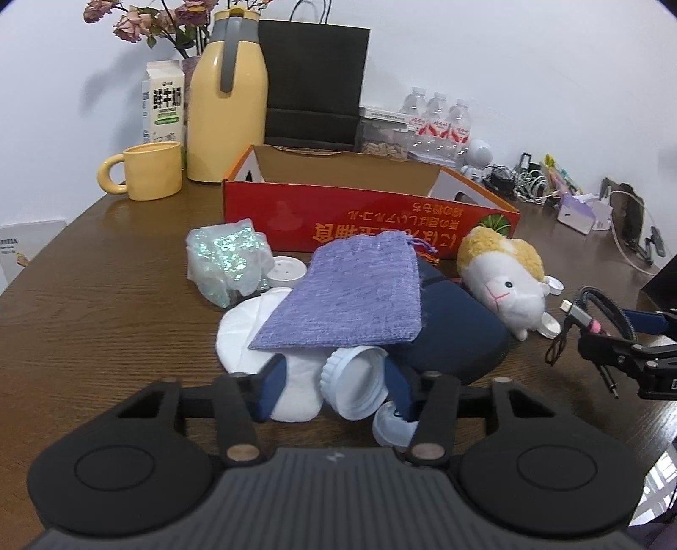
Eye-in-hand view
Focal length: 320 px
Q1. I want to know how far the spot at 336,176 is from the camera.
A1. 49.6 cm

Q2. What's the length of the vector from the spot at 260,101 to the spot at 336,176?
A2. 18.6 cm

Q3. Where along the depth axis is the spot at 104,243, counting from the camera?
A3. 28.8 cm

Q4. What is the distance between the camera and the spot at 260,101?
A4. 45.4 cm

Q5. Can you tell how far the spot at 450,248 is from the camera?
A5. 33.2 cm

